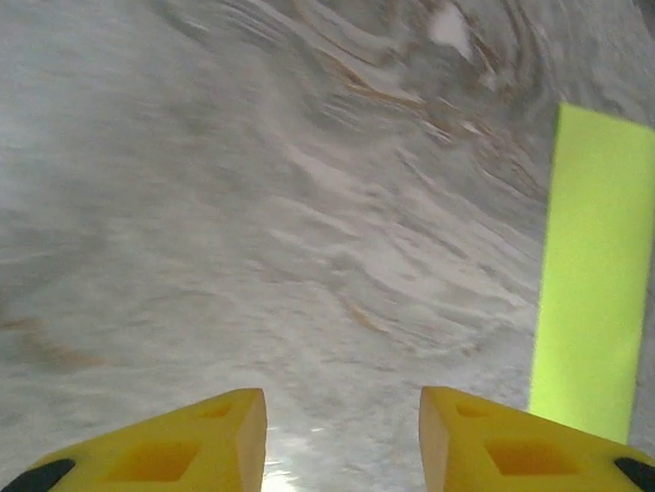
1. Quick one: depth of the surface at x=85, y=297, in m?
0.119
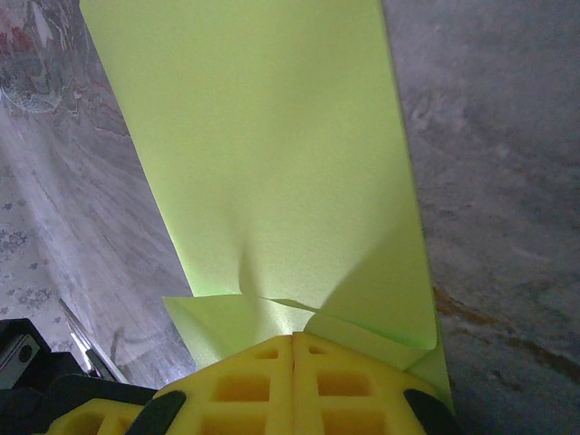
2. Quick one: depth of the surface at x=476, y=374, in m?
0.058
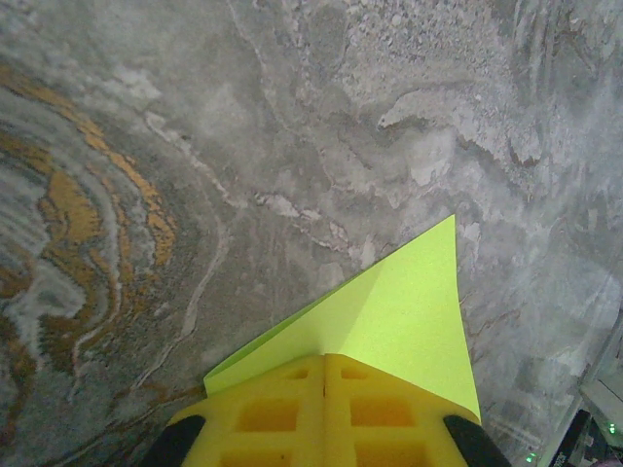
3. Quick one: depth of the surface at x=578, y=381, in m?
0.375
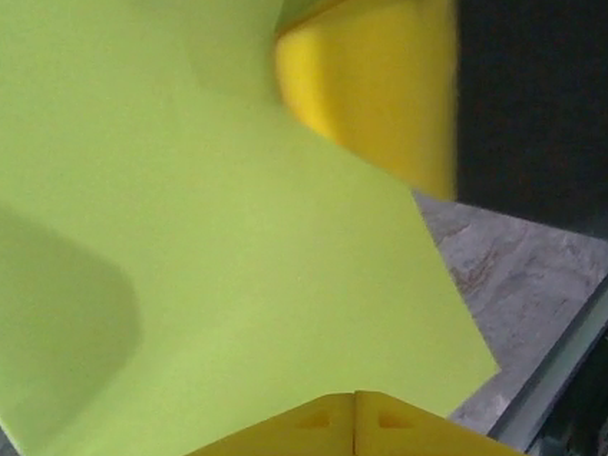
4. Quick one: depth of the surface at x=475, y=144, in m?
0.086
